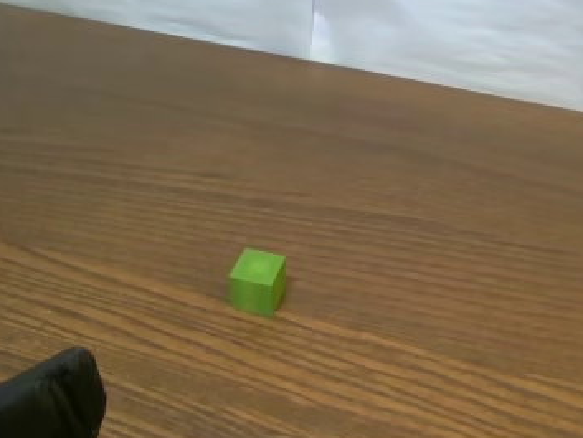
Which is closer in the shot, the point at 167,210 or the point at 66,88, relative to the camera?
the point at 167,210

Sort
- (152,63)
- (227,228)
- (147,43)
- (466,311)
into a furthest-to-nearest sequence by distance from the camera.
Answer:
(147,43) → (152,63) → (227,228) → (466,311)

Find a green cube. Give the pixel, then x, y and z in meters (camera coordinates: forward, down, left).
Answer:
(258, 280), at (0.323, 0.036, 0.018)

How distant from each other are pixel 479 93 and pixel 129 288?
44.6 cm

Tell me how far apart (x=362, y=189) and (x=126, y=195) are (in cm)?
18.3

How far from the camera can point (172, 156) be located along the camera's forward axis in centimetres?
47.6

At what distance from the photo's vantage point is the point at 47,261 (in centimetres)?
36.8

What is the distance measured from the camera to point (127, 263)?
0.368 meters

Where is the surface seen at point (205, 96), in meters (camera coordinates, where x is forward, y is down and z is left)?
(0.567, -0.125, 0.085)

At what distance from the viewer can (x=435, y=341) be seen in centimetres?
31.7

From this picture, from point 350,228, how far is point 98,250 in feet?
0.570

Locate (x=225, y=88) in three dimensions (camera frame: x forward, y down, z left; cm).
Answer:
(58.3, -13.8, 6.7)

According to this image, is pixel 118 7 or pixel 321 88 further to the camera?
pixel 118 7

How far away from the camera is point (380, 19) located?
59.6 centimetres

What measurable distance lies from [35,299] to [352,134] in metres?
0.300

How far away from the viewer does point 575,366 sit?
301 millimetres

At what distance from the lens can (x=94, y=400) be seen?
0.103 m

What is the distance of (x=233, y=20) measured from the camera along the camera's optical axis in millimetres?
665
